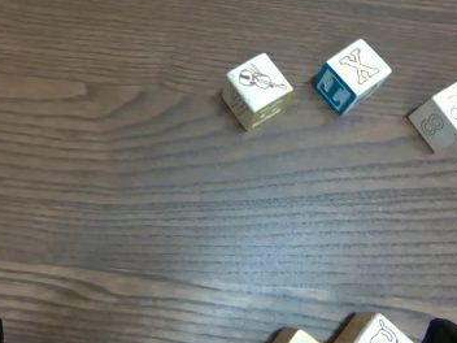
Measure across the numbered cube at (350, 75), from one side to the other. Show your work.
Real size ≈ 3.3 cm
Opposite edges: (333, 56), (368, 96)
Apparent size = √((368 − 333)² + (96 − 56)²) = 53 px
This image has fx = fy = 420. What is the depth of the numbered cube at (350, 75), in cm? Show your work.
Distance = focal length × real size ÷ apparent size = 420 × 3.3 ÷ 53 = 26.2 cm
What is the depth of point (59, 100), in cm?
28.1
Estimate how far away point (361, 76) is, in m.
0.260
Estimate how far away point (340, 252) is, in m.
0.261
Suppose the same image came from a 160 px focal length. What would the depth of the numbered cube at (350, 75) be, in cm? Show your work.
Distance = focal length × real size ÷ apparent size = 160 × 3.3 ÷ 53 = 10.0 cm
